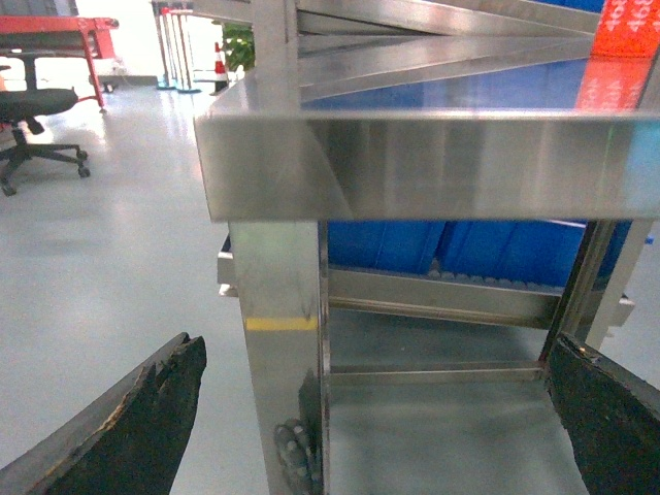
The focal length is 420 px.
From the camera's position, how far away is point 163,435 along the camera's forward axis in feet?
0.267

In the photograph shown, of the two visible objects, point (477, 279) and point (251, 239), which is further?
point (477, 279)

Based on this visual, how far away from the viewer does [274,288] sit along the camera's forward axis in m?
0.203

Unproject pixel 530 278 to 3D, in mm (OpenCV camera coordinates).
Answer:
(466, 56, 1005)

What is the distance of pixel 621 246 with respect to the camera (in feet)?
2.464

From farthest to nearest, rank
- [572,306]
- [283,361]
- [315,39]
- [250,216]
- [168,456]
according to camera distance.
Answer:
[572,306]
[315,39]
[283,361]
[250,216]
[168,456]

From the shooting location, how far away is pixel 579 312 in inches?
34.21

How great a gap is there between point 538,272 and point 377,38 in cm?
67.2

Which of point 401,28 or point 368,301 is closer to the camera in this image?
point 401,28

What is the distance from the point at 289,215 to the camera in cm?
16.3

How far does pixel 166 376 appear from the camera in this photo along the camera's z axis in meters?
0.083

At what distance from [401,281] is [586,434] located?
819 mm

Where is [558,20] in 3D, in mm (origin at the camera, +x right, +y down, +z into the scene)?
(366, -395, 686)

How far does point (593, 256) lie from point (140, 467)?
3.038ft

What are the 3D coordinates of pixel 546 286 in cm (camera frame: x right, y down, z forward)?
(49.6, 7.2, 99.0)

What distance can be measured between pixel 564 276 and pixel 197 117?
1048 mm

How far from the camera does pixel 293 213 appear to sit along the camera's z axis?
163 millimetres

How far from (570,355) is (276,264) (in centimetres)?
13.4

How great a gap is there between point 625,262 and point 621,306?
258 millimetres

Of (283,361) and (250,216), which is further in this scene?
(283,361)

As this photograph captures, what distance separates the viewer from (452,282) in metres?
0.918

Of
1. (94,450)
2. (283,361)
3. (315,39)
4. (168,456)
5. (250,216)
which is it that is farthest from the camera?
(315,39)

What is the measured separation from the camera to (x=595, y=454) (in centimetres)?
8.4
